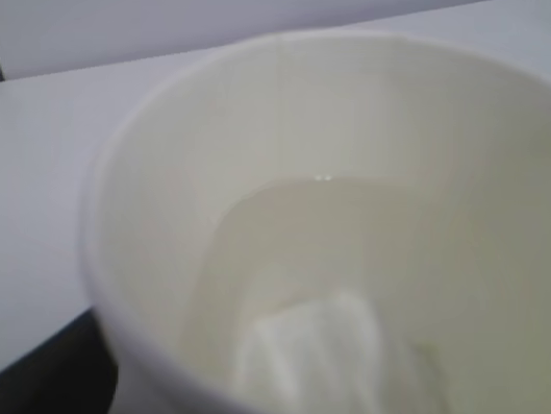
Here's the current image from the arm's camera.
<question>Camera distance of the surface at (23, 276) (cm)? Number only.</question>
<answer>15.4</answer>
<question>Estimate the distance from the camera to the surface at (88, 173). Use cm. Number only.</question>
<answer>19.5</answer>
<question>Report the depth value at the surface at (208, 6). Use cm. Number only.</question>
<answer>28.9</answer>
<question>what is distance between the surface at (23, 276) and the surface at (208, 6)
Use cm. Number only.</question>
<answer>19.4</answer>
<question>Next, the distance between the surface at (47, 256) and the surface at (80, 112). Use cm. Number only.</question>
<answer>9.5</answer>
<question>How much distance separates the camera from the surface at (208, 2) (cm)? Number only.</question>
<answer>28.8</answer>
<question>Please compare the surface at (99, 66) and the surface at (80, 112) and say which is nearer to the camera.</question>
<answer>surface at (80, 112)</answer>
